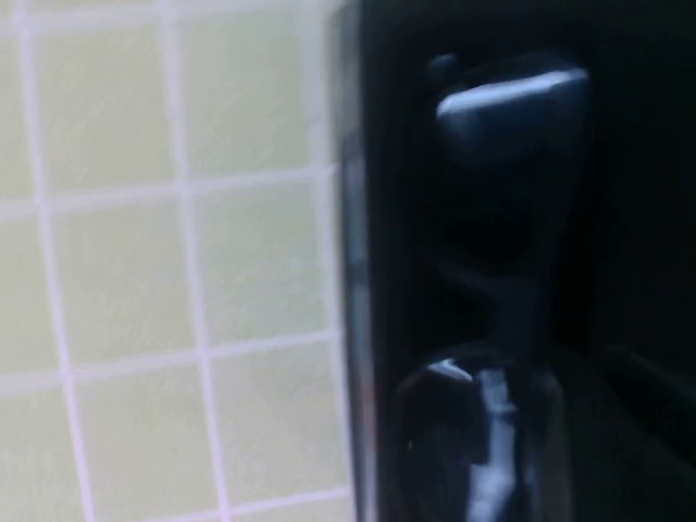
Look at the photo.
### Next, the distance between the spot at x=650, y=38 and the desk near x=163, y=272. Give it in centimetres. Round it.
About 14 cm apart.

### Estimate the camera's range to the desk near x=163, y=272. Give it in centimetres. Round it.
The desk near x=163, y=272 sits about 19 cm away.

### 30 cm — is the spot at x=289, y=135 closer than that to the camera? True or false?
True

